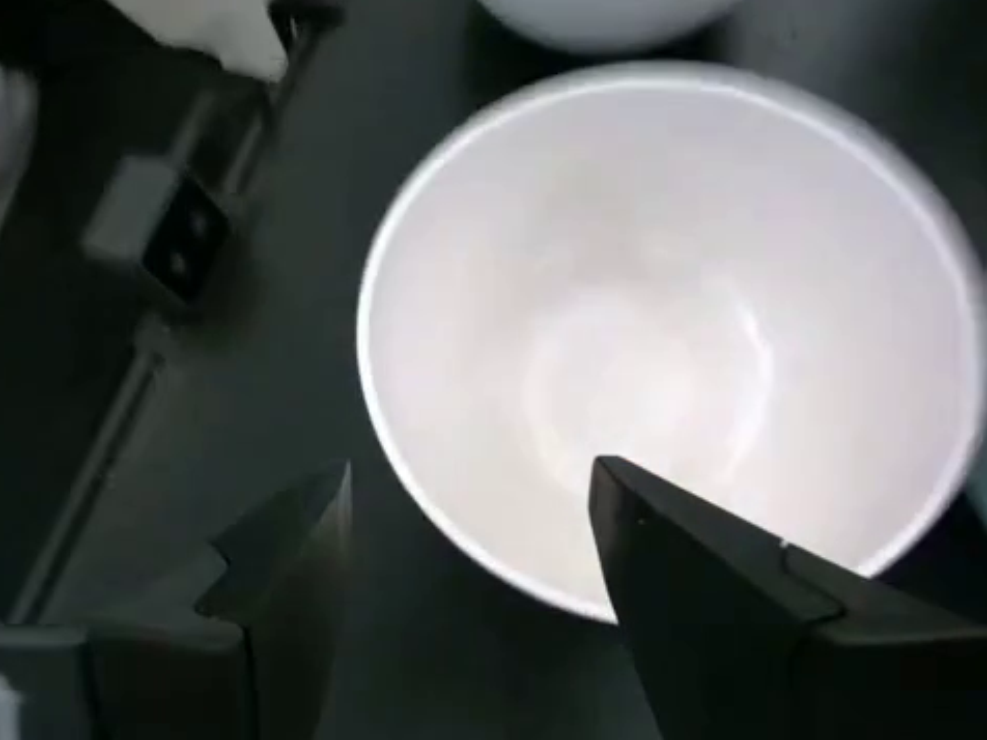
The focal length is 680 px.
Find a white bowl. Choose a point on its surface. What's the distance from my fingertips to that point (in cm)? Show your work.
Where the fingertips would meet: at (470, 485), depth: about 10.9 cm
White bowl: at (672, 293), depth: about 22.0 cm
Ahead = object depth - fingertip depth = 22.0 - 10.9 = 11.1 cm
Right of the fingertips: about 7.7 cm
Down from the fingertips: about -4.4 cm
Straight-line distance = sqrt(ahead^2 + right^2 + down^2) = sqrt(11.1^2 + 7.7^2 + (-4.4)^2) = 14.2 cm
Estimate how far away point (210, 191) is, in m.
0.26
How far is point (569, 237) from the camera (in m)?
0.21
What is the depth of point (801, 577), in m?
0.07
